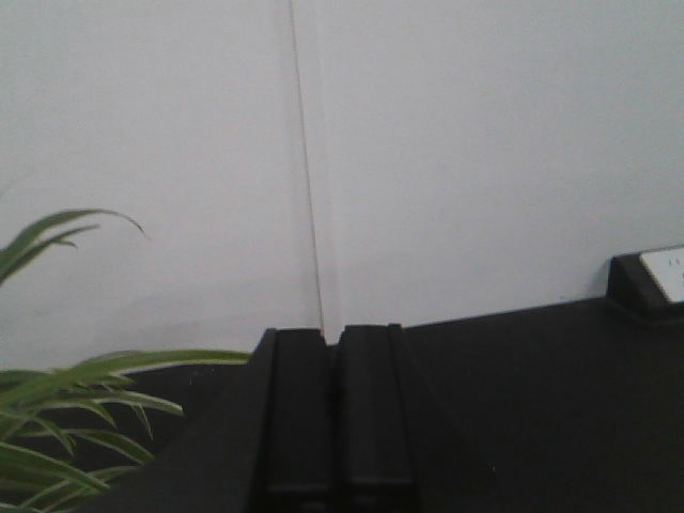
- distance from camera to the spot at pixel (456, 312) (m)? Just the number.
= 0.804
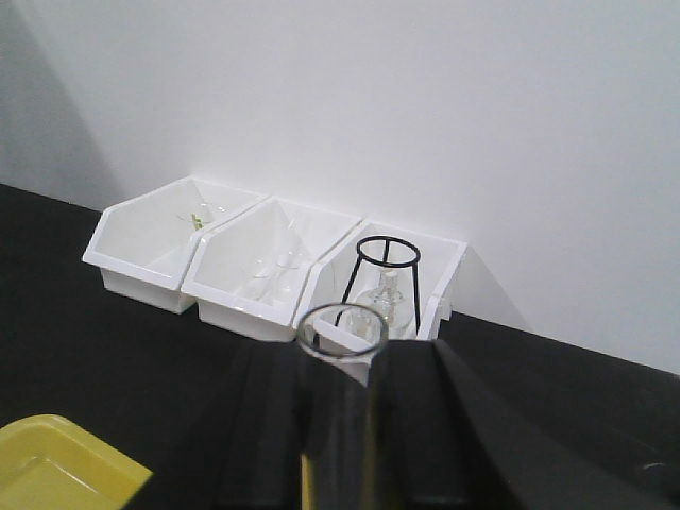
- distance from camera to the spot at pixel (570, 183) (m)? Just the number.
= 0.668
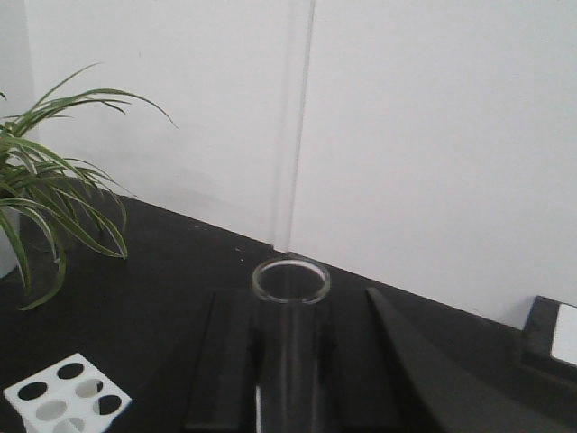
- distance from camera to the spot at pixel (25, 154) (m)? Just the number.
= 0.634
